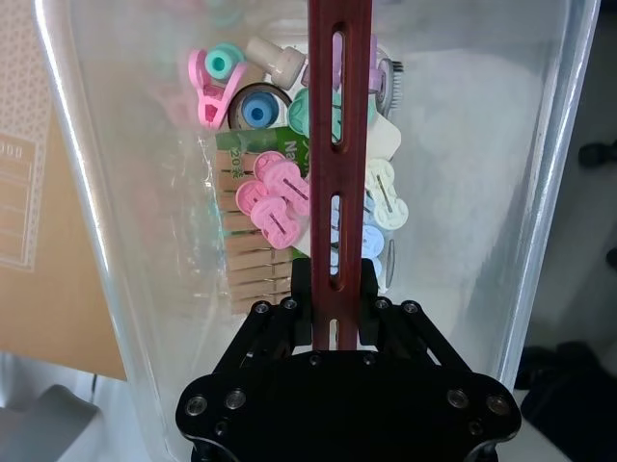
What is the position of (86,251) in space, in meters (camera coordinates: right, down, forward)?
(-0.280, 0.026, 0.477)

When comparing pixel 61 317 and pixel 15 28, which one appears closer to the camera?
pixel 15 28

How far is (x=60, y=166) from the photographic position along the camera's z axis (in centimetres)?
44.7

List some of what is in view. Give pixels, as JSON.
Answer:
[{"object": "slotted handle", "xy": [336, 145]}]

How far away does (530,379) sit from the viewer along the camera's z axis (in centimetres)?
108.3

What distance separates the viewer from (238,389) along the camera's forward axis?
11.2 centimetres

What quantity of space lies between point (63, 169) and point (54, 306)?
0.608ft

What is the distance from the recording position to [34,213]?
0.462 meters

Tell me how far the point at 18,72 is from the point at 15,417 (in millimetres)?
456

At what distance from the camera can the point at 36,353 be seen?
51.6 cm

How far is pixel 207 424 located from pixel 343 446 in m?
0.037

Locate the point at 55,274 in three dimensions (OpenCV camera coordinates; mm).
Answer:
(-325, 56, 485)

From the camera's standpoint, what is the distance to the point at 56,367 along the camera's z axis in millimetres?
671

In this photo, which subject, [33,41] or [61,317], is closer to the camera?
[33,41]

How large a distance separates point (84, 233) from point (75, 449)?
31.1 centimetres

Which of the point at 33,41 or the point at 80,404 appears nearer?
the point at 33,41

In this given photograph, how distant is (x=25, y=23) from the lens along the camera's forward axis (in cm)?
40.4

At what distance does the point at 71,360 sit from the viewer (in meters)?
0.520
